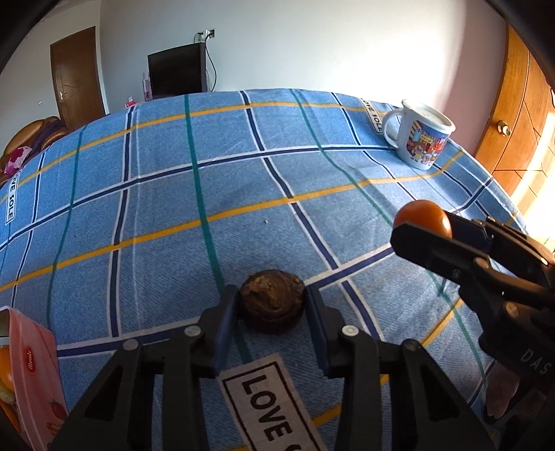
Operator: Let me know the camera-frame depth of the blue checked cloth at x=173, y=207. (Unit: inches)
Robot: 6.6
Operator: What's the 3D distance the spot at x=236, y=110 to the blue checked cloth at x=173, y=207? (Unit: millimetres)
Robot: 155
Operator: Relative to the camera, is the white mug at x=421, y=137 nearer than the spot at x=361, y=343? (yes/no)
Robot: No.
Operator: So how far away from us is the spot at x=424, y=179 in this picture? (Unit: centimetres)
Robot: 25.3
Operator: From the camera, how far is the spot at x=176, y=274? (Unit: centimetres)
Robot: 12.9
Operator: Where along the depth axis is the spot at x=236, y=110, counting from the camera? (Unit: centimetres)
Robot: 23.1
